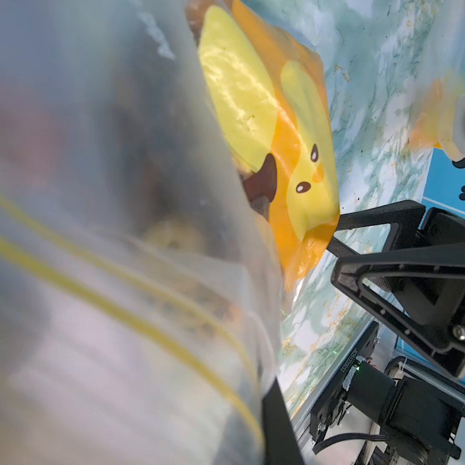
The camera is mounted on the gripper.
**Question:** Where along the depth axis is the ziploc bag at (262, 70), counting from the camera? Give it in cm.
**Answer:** 10.4 cm

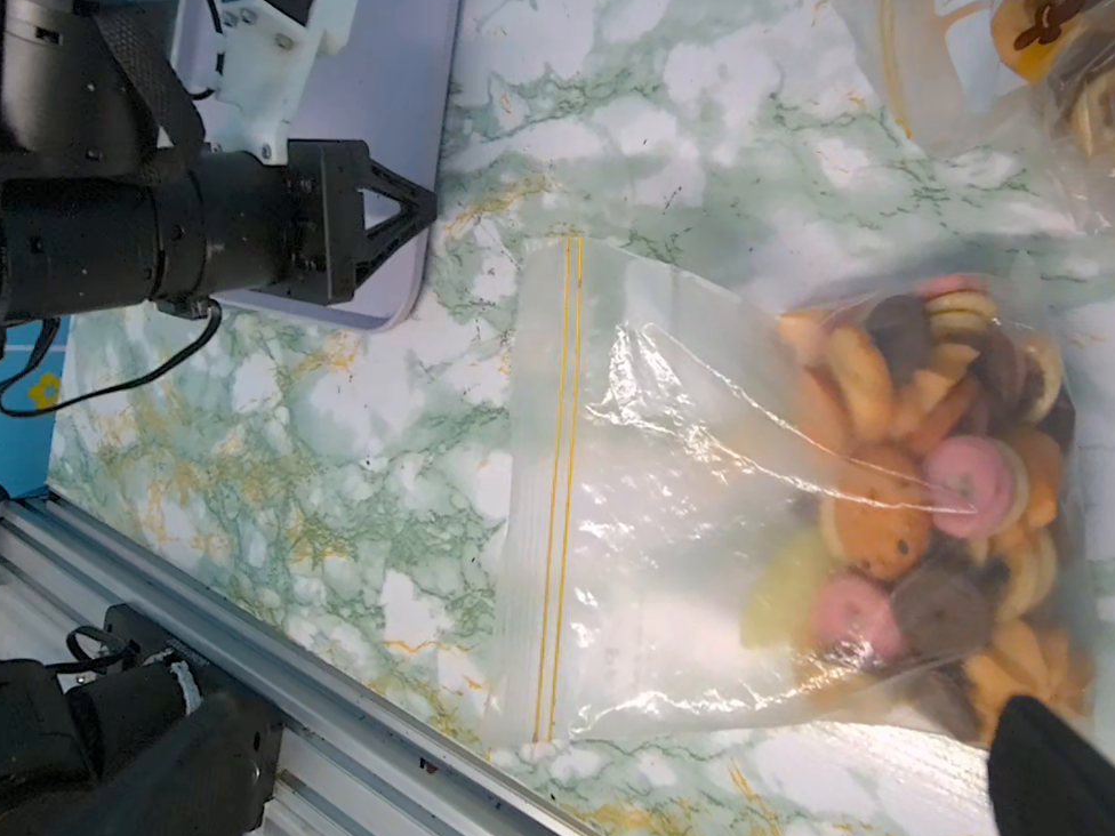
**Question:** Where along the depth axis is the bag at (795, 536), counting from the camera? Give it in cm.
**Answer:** 30.3 cm

